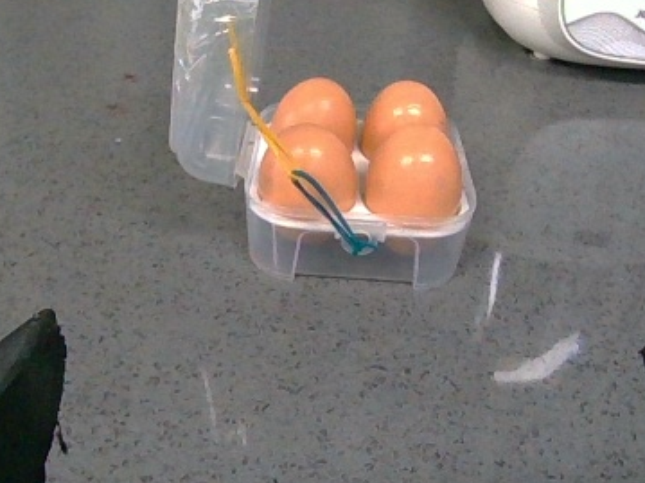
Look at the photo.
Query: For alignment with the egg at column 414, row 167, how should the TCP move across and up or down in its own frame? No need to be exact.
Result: Move the gripper 4 cm right and 7 cm down.
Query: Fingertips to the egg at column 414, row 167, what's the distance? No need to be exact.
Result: That's about 20 cm.
